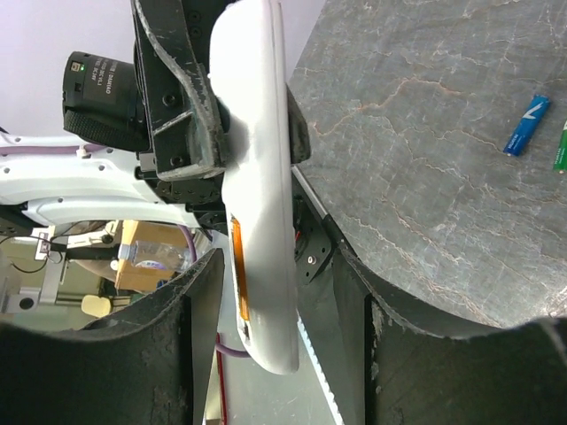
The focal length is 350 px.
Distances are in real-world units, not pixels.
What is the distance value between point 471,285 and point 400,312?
21.4 cm

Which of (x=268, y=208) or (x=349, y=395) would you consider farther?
(x=349, y=395)

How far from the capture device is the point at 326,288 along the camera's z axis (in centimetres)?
39.8

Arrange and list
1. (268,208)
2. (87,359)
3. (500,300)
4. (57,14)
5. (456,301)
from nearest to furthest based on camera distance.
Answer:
(87,359) → (268,208) → (500,300) → (456,301) → (57,14)

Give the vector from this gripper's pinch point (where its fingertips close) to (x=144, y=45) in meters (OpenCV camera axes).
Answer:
(-0.064, -0.099, 0.015)

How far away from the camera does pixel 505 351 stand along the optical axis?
41 mm

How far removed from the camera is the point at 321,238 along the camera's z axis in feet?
1.363

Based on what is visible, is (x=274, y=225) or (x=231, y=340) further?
(x=231, y=340)

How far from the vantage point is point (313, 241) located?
1.406ft

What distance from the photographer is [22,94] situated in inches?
22.28

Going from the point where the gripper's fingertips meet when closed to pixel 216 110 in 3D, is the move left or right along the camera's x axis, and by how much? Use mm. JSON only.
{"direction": "left", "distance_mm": 19}

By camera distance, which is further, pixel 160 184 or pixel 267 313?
pixel 160 184

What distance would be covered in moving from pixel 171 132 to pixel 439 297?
239mm

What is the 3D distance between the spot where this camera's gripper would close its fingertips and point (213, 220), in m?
0.254

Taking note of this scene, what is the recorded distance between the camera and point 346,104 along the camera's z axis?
44.4 cm

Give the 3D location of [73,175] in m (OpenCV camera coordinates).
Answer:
(-0.194, -0.035, 0.320)

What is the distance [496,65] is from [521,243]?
0.478 feet

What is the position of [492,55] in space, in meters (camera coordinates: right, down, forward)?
(0.173, -0.130, 0.282)

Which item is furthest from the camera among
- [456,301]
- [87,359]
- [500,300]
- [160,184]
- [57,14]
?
[57,14]

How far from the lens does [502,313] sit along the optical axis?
0.236 m

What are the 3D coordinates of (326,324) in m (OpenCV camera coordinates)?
(0.050, 0.125, 0.387)

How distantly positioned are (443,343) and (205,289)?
77 mm

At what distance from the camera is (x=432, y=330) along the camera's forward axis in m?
0.065

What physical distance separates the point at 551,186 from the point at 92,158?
0.367 meters

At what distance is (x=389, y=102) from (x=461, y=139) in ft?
0.360

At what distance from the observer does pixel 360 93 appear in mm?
424

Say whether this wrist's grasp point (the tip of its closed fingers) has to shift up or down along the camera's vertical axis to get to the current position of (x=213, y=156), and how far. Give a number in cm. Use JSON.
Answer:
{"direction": "up", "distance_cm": 3.5}
